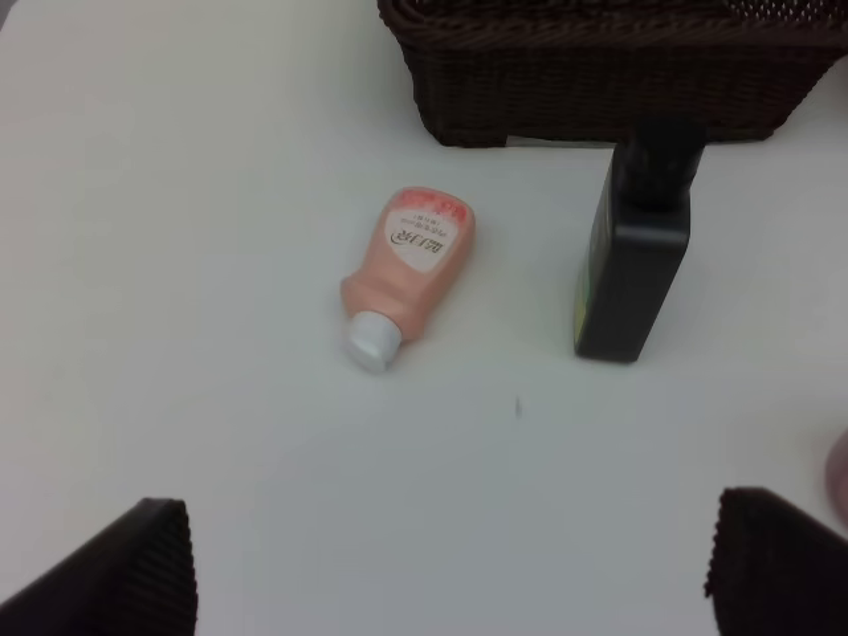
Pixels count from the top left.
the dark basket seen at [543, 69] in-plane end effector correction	6.5 cm right, then 2.8 cm up
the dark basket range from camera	46.8 cm
